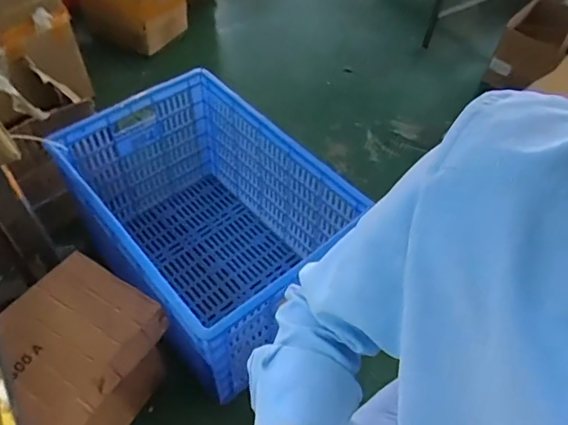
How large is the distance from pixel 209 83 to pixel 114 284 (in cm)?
58.7

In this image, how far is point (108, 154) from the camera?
4.140 ft

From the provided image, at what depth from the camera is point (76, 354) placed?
0.96 metres

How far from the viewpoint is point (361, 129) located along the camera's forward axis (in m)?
1.88

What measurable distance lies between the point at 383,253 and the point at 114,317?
0.82m

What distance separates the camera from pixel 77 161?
3.927 feet

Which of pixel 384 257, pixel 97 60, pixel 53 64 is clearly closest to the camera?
pixel 384 257

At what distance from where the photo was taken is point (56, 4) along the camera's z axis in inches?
56.19

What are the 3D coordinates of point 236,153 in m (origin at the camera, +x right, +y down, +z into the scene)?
(-0.142, -0.175, 1.426)

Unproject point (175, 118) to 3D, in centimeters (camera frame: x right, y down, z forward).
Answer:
(-30.2, -26.3, 134.7)

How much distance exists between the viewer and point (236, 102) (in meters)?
1.26

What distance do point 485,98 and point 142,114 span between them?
1.07 m

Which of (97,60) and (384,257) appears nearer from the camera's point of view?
(384,257)

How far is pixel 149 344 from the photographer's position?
1.01 meters

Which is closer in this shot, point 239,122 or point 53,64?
point 239,122

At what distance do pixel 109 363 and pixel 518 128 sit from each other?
91.2 centimetres

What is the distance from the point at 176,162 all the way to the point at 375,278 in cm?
119.1

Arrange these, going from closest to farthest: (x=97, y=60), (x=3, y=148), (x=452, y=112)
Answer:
(x=3, y=148) < (x=97, y=60) < (x=452, y=112)

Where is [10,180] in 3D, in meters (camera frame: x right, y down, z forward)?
(-0.534, -0.062, 0.940)

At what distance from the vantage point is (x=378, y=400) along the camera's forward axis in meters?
0.56

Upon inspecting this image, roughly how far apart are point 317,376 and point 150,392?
75.2 centimetres

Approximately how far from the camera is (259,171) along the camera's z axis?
1.37 meters

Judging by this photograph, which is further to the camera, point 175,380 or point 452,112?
point 452,112
